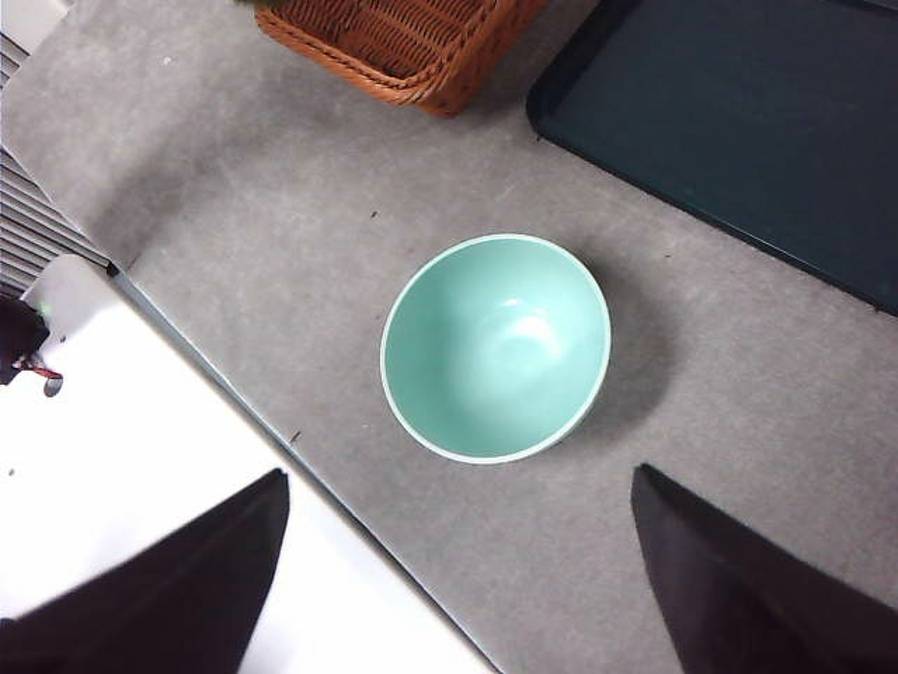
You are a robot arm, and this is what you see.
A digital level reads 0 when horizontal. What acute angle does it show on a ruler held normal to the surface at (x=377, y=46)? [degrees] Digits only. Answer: 89
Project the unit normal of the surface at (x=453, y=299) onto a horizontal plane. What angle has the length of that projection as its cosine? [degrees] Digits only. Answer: 24
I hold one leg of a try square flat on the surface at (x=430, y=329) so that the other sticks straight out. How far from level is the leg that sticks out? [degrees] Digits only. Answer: 22
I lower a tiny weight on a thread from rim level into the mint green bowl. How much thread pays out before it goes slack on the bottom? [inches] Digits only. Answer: 2.0
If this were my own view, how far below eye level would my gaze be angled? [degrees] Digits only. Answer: 62
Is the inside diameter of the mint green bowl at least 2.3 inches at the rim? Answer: Yes.
